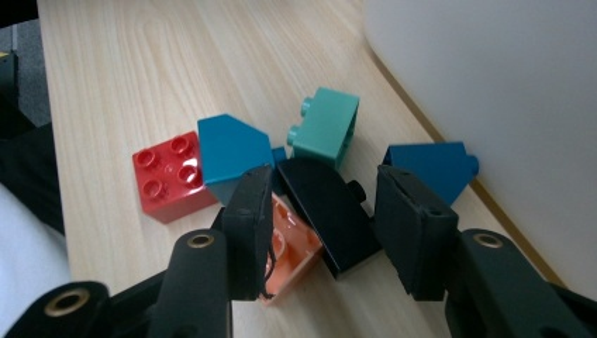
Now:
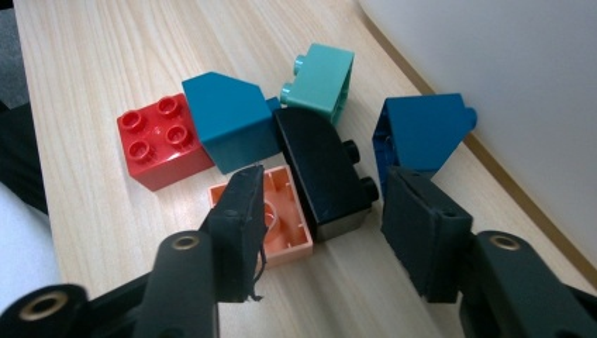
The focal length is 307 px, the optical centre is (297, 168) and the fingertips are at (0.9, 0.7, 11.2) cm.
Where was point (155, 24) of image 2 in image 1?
[171, 56]
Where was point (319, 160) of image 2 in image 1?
[323, 206]
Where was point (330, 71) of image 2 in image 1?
[335, 115]
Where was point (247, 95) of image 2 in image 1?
[255, 140]
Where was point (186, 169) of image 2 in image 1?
[195, 204]
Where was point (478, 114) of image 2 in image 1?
[479, 161]
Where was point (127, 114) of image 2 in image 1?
[142, 152]
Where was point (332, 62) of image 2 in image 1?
[338, 107]
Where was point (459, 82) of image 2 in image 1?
[462, 127]
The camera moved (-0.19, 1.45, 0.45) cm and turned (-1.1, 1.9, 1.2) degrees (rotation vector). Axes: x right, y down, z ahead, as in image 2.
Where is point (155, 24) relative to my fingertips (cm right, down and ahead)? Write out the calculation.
Match in image 1: (171, 56)
Lens distortion: small
Without the rotation = (171, 56) rotated by (1.1, -1.9, -1.2) degrees = (156, 50)
Shift in y = 50 − 24 = 26 px
Pixels from centre = 50 − 168 = -118 px
Depth = (focal length × move down − pixels from centre × move ahead) / shift = (307 × 1.45 − (-118) × 0.45) / 26 = (445.15 − (-53.1)) / 26 = 498.25 / 26 = 19.2 cm
Right of the camera ≈ -9.0 cm
Down from the camera ≈ -9.1 cm
Offset = (right, down, depth) − fingertips = (-9.0, -9.1, 19.2) − (0.9, 0.7, 11.2) = (-9.9, -9.8, 8.0) cm
Between the fingers? no
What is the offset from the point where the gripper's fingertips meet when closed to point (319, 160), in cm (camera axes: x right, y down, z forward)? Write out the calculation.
Match in image 1: (323, 206)
Lens distortion: small
Without the rotation = (323, 206) rotated by (1.1, -1.9, -1.2) degrees = (313, 200)
Shift in y = 200 − 160 = 40 px
Pixels from centre = 200 − 168 = 32 px
Depth = (focal length × move down − pixels from centre × move ahead) / shift = (307 × 1.45 − 32 × 0.45) / 40 = (445.15 − 14.4) / 40 = 430.75 / 40 = 10.8 cm
Right of the camera = (x − centre x) × depth / focal length = (319 − 297) × 10.8 / 307 = 0.8 cm
Down from the camera = (y − centre y) × depth / focal length = (160 − 168) × 10.8 / 307 = -0.3 cm
Offset = (right, down, depth) − fingertips = (0.8, -0.3, 10.8) − (0.9, 0.7, 11.2) = (-0.1, -1.0, -0.4) cm
Between the fingers? maybe
